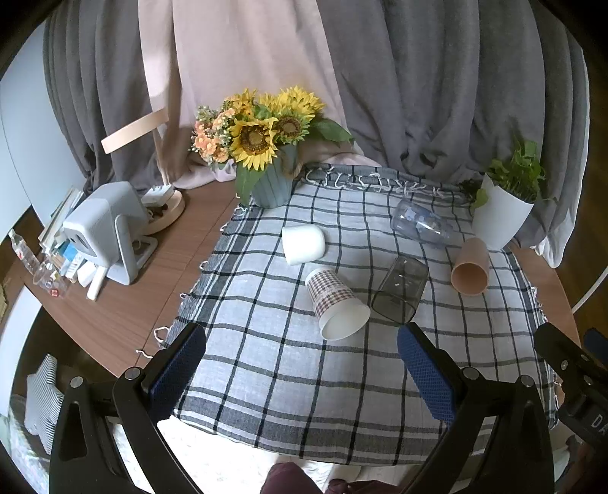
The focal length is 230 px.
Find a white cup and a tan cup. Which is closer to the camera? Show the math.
White cup: at (342, 314), depth: about 28.9 cm
Tan cup: at (471, 269), depth: about 36.4 cm
Compare the depths: 28.9 < 36.4
Answer: white cup
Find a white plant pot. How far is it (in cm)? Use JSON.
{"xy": [497, 222], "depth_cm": 37.7}
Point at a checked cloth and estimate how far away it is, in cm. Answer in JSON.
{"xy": [269, 385], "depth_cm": 28.0}
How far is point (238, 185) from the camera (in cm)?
43.7
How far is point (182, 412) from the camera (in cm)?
24.5
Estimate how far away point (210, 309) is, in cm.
36.4
